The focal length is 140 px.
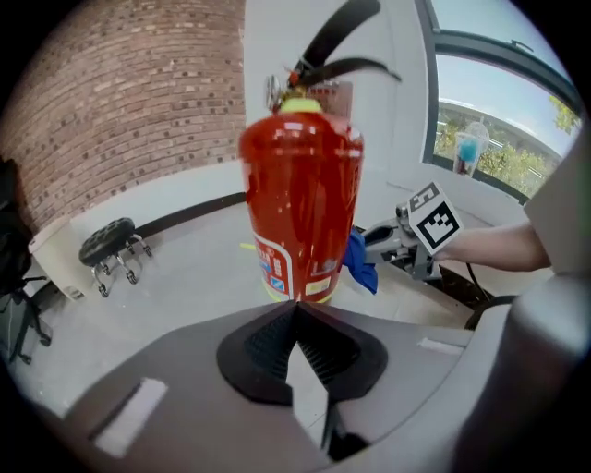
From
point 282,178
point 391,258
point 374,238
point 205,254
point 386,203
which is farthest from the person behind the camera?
point 205,254

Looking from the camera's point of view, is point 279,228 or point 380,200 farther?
point 380,200

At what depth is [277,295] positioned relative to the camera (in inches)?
7.38

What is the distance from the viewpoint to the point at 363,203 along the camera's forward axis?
1.711ft

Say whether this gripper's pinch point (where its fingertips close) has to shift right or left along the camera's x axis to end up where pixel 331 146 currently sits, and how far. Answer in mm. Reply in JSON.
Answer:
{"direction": "right", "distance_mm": 19}

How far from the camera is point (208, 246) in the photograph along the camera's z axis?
2.090 feet

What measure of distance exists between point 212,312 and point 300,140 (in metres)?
0.481

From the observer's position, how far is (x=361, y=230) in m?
0.567

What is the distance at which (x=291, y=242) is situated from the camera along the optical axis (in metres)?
0.129

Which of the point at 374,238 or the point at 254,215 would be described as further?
the point at 374,238

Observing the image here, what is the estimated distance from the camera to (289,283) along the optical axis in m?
0.161

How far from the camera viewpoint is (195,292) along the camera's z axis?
1.348 feet

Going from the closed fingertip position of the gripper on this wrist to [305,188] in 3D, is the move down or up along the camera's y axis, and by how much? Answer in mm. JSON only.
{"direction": "up", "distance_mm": 88}

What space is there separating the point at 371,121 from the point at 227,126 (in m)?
1.004

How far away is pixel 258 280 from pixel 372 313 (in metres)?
0.388

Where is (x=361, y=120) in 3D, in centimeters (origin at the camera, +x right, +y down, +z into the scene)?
(24.4, -41.5, 39.5)

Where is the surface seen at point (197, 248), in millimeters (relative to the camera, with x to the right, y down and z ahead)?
(-498, 72, 625)

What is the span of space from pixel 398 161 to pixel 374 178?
10.7cm

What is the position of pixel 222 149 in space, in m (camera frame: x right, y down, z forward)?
(-0.555, -0.651, 0.898)

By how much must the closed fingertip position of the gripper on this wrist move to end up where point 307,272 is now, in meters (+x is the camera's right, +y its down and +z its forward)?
(0.006, -0.012, 0.039)

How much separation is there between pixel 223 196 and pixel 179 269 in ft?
2.294

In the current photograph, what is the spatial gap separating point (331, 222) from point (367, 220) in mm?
490

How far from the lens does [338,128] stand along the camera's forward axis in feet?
0.281

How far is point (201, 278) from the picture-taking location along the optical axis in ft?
1.527

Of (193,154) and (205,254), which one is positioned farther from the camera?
(193,154)

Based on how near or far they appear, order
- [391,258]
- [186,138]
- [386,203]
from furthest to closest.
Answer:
[186,138] → [386,203] → [391,258]

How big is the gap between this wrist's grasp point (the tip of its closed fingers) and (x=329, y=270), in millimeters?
60
